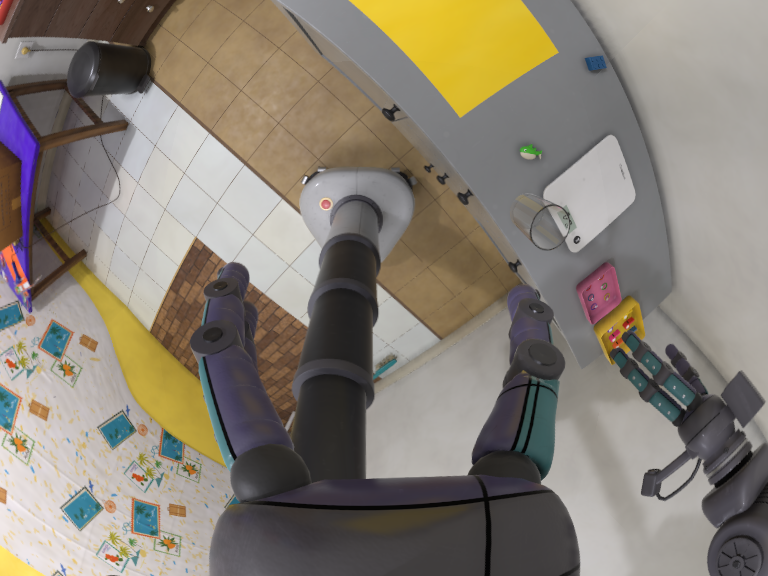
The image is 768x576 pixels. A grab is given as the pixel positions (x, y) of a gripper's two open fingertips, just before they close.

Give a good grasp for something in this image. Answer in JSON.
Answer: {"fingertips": [[590, 51], [597, 74]]}

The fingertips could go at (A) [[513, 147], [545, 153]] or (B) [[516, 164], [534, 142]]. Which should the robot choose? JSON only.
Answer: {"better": "A", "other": "slips"}

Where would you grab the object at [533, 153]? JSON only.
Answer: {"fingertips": [[523, 137], [528, 168]]}

